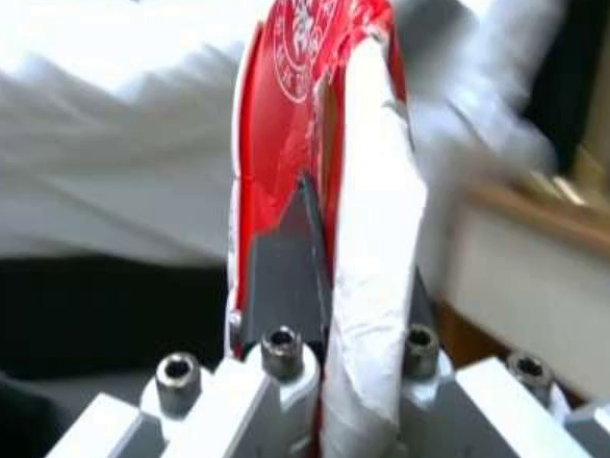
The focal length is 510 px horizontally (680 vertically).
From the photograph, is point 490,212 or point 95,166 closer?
point 95,166

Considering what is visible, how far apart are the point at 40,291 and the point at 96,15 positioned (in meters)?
0.25

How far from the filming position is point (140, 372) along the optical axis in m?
0.65

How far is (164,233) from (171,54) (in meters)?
0.16

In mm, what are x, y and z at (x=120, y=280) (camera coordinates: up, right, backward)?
(-49, -231, -621)

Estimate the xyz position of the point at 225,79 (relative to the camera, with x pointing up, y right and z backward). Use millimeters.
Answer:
(129, -94, -586)

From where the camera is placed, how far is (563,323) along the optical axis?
2.374 ft

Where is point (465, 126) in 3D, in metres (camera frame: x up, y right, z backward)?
(0.121, 0.253, -0.821)

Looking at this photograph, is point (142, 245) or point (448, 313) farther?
point (448, 313)

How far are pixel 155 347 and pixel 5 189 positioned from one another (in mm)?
237

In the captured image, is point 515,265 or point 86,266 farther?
point 515,265

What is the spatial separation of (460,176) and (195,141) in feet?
1.41

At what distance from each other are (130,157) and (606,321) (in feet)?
2.01

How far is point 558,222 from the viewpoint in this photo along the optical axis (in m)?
0.75

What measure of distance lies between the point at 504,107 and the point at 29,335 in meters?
0.76

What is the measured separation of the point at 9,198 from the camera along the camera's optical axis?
523 mm

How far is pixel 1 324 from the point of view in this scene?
567 millimetres

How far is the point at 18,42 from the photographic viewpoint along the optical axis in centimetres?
46.4

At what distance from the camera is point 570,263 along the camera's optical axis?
28.27 inches

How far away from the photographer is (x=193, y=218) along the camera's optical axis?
62.5 cm

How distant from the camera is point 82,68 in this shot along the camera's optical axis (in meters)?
0.49
